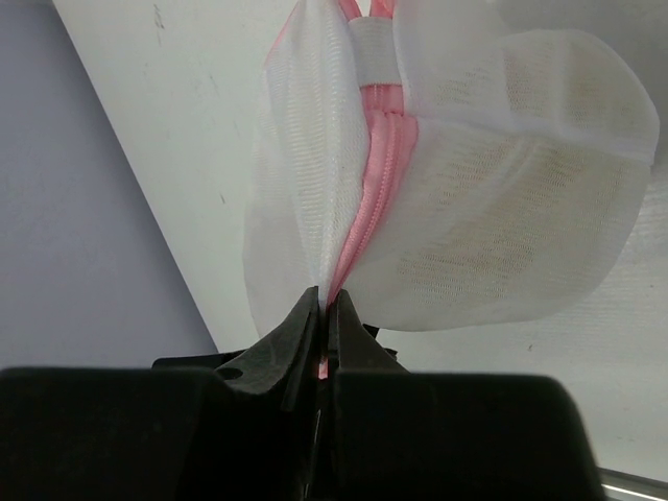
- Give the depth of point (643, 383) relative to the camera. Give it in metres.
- roughly 0.279m
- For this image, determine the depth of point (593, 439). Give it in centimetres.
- roughly 31.9cm
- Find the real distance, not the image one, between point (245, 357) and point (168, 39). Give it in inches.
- roughly 19.4in
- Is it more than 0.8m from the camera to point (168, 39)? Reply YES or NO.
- NO
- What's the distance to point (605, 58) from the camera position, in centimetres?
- roughly 18.9cm
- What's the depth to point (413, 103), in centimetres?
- roughly 14.3cm
